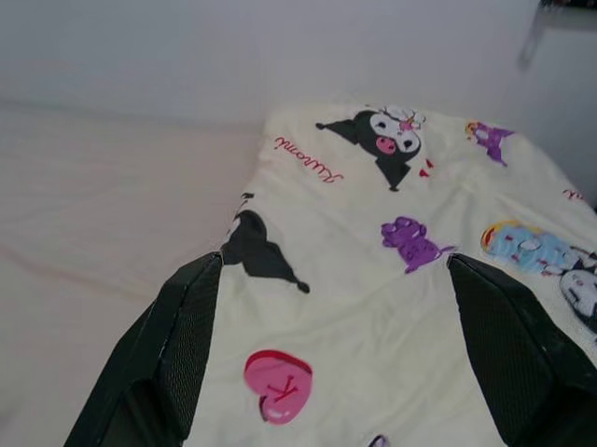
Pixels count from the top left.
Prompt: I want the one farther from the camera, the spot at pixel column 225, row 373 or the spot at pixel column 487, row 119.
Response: The spot at pixel column 487, row 119

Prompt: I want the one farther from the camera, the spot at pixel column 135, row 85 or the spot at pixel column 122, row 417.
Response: The spot at pixel column 135, row 85

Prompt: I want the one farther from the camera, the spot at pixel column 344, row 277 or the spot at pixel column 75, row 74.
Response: The spot at pixel column 75, row 74

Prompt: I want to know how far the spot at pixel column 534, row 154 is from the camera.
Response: 797 millimeters

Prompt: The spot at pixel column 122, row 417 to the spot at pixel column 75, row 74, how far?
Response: 994 millimeters

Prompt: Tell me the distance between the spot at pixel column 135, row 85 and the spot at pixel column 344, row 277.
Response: 681 millimeters

